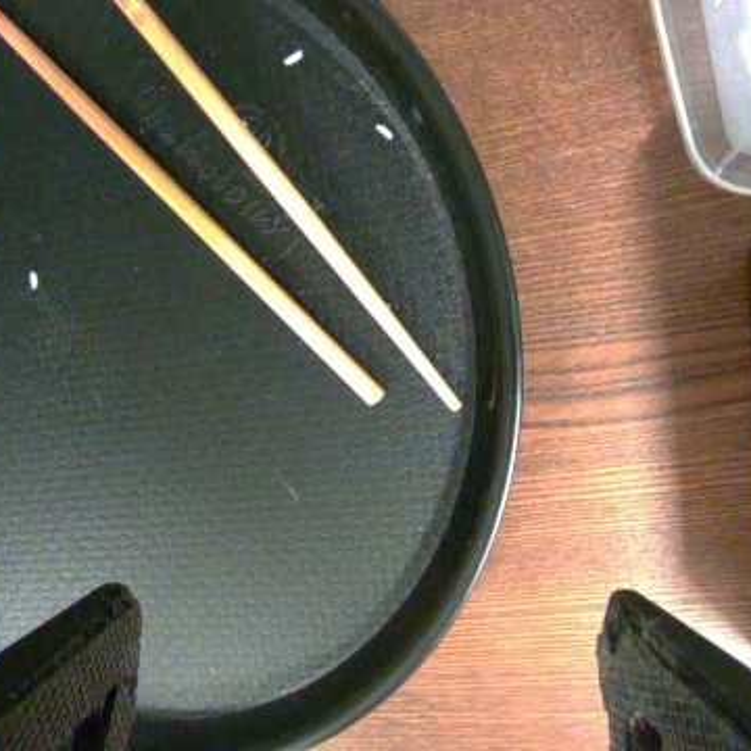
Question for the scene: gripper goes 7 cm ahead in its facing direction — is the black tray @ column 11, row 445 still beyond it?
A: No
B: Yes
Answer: B
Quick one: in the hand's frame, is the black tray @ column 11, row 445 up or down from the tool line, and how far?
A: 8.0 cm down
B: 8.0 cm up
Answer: A
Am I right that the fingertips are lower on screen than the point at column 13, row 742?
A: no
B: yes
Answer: A
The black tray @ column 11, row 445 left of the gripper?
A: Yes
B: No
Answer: A
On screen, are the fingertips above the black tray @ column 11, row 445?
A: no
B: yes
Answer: A
